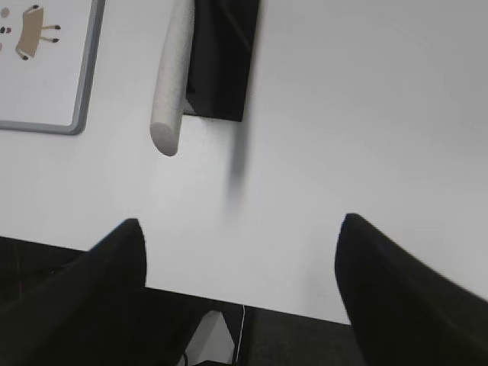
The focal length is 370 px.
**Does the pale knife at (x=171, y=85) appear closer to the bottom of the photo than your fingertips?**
no

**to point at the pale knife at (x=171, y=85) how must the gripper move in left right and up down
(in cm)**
4.6 left and 1.8 up

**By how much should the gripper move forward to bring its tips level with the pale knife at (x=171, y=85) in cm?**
16.7

